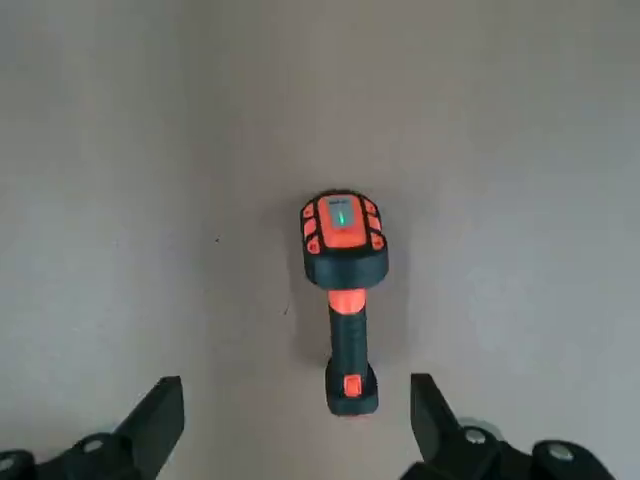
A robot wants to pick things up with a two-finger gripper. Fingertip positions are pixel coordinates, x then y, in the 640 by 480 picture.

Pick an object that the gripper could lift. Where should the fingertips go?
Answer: [[296, 255], [391, 252]]

